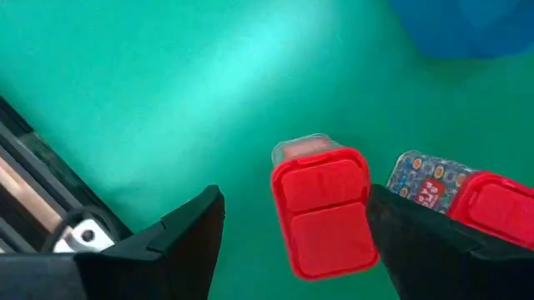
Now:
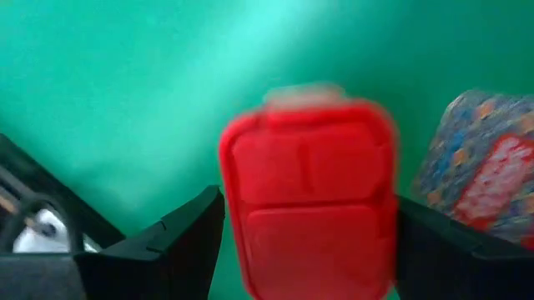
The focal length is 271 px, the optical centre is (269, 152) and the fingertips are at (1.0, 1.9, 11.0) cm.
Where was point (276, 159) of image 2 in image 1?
[305, 183]
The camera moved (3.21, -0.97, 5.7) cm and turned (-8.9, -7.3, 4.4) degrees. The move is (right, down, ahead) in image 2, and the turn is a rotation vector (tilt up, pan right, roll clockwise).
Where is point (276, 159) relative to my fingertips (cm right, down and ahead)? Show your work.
Same point in image 1: (305, 183)
Lens distortion: small
Corrected for the turn = (305, 183) rotated by (8.9, 7.3, -4.4) degrees = (341, 137)
Parallax in x = 341 - 276 = 65 px
Pixels from centre = 341 - 269 = 72 px
Depth = (focal length * move right - pixels from centre * move ahead) / parallax = (271 * 3.21 - 72 * 5.7) / 65 = (869.91 - 410.4) / 65 = 459.51 / 65 = 7.1 cm
Right of the camera = (x - centre x) * depth / focal length = (276 - 269) * 7.1 / 271 = 0.2 cm
Down from the camera = (y - centre y) * depth / focal length = (159 - 152) * 7.1 / 271 = 0.2 cm
From the fingertips = (right, down, depth) - fingertips = (0.2, 0.2, 7.1) - (1.0, 1.9, 11.0) = (-0.8, -1.7, -3.9) cm
Between the fingers? no
